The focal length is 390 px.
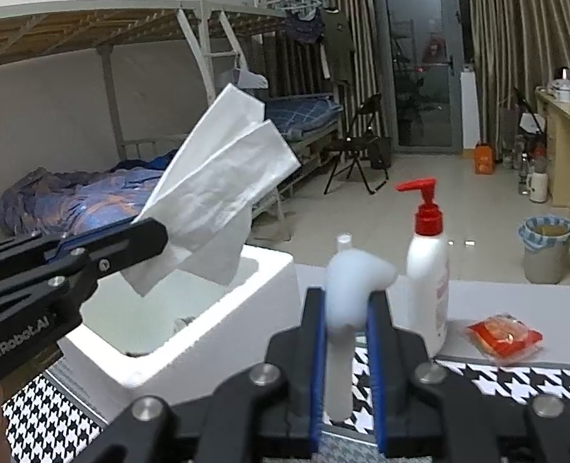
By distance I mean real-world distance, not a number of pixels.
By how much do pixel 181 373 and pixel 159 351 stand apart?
20 mm

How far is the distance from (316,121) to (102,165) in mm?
1904

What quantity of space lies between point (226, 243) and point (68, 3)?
1578mm

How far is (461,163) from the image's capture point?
11.072 feet

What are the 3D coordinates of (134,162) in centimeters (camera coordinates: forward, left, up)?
(246.2, 103.5, 44.2)

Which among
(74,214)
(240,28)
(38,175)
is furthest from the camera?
(240,28)

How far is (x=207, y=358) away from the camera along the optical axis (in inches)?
9.90

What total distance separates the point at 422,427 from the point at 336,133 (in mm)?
4007

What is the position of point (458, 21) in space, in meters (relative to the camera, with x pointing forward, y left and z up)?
(3.100, -1.653, 2.067)

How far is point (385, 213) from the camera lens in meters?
2.632

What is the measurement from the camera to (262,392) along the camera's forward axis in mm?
74

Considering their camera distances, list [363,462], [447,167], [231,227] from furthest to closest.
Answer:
[447,167] > [363,462] > [231,227]

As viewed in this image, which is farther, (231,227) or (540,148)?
(540,148)

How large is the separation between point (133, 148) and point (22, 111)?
94.3 cm

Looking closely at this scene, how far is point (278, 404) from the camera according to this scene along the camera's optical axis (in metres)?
0.075

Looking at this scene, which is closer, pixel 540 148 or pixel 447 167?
pixel 540 148

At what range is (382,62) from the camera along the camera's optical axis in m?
3.609

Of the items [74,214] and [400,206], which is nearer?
[74,214]

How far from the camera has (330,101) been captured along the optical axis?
363.7 centimetres

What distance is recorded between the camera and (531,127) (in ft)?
8.153

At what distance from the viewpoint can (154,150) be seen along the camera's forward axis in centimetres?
270.0

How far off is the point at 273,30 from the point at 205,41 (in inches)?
70.45

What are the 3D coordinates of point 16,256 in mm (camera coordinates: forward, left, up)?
(160, 136, -15)
